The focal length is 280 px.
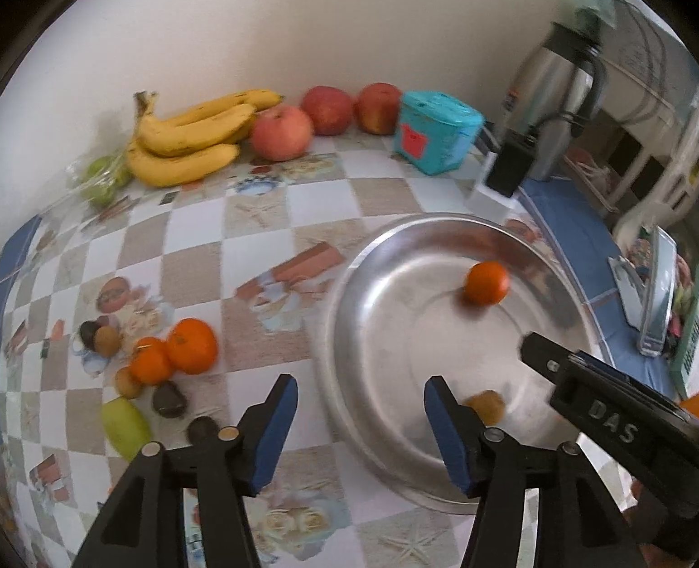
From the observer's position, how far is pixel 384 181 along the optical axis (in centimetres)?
29.2

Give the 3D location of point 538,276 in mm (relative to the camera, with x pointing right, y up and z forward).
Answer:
(176, 11, 218)

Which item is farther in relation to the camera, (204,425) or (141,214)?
(141,214)

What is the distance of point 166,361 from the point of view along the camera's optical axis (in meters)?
0.161

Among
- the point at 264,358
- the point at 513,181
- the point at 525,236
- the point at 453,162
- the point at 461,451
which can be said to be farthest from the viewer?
the point at 453,162

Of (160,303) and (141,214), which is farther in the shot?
(141,214)

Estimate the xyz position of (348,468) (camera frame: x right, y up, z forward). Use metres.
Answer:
(-0.001, -0.119, 0.152)

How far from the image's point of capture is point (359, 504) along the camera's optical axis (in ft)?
0.456

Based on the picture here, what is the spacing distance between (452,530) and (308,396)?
146mm

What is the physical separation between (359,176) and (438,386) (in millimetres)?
253

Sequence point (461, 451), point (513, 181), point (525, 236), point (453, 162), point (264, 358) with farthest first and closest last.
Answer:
1. point (453, 162)
2. point (525, 236)
3. point (513, 181)
4. point (264, 358)
5. point (461, 451)

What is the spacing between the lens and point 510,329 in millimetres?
211

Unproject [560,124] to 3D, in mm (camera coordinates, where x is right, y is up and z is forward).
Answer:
(300, 241, 268)

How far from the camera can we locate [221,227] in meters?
0.246

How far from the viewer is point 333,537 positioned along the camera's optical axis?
4.92 inches

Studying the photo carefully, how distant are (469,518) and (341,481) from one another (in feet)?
0.326

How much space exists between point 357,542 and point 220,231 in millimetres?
280

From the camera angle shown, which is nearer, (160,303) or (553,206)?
(160,303)

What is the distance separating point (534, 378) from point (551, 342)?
0.094 metres

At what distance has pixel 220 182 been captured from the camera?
11.16 inches

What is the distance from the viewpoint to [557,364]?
10.7 cm

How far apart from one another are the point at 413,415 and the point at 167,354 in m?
0.178

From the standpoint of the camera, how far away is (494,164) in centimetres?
23.7
